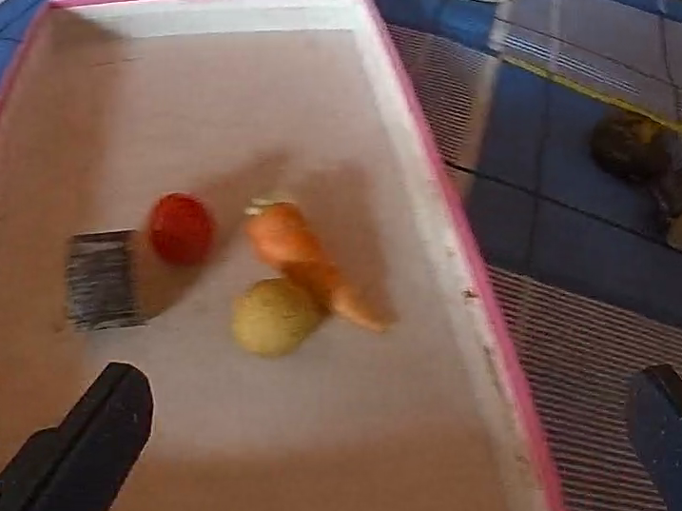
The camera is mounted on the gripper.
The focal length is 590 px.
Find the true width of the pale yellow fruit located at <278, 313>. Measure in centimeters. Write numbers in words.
three centimetres
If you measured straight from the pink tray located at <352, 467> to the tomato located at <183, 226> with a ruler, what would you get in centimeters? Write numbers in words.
ten centimetres
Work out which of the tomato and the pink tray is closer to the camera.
the pink tray
